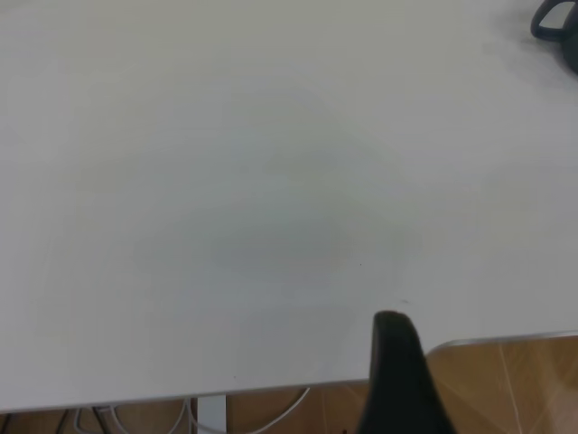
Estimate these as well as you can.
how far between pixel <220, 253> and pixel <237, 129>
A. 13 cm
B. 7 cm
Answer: A
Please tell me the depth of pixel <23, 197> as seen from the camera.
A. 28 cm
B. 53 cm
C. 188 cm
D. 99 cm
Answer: B
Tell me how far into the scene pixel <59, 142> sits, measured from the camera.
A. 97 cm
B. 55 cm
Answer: B
